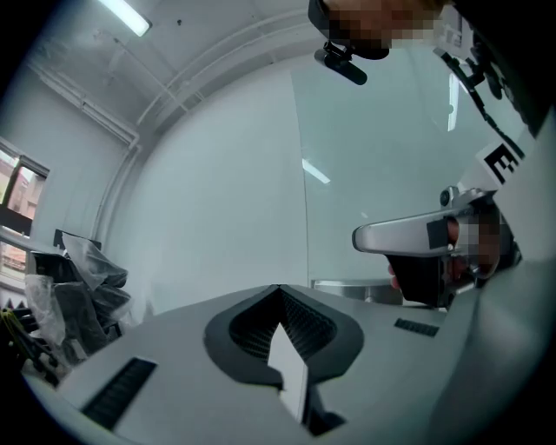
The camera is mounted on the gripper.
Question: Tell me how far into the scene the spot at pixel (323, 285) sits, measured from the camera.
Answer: 10.0 in.

